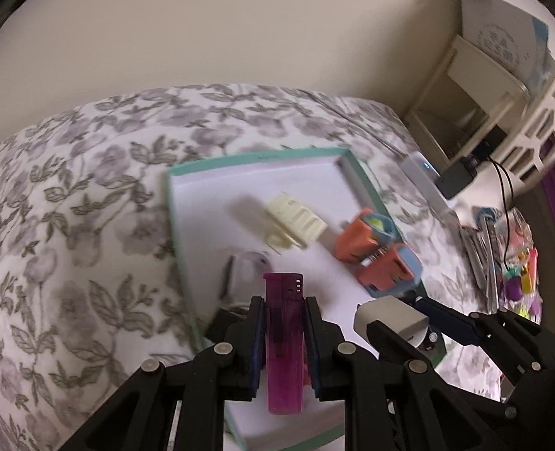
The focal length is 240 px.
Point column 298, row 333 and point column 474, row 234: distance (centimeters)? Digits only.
39.9

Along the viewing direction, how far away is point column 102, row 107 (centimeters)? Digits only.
30.6

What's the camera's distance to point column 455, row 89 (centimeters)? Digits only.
44.2

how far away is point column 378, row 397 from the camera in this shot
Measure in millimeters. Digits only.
50

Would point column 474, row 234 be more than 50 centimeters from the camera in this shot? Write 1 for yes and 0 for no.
0

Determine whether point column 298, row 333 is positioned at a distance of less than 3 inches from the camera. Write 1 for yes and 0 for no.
0

